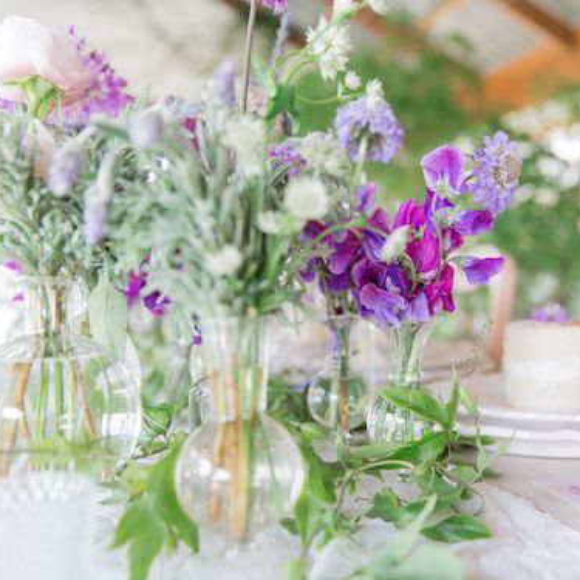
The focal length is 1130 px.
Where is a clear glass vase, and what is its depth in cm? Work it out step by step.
Position in the image: (237, 440)
Opposite edges: (235, 317), (238, 542)
Size in pixels = sqrt((238 - 235)**2 + (542 - 317)**2) = 225 px
Real size ~ 14.1 cm
Depth = focal length * real size / size in pixels = 1130 * 14.1 / 225 = 70.8 cm
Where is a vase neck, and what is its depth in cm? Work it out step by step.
Position in the image: (235, 365)
Opposite edges: (234, 317), (237, 419)
Size in pixels = sqrt((237 - 234)**2 + (419 - 317)**2) = 102 px
Real size ~ 6.5 cm
Depth = focal length * real size / size in pixels = 1130 * 6.5 / 102 = 72.0 cm
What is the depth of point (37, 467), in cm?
70.5
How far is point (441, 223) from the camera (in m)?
0.83
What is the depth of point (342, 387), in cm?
99.0
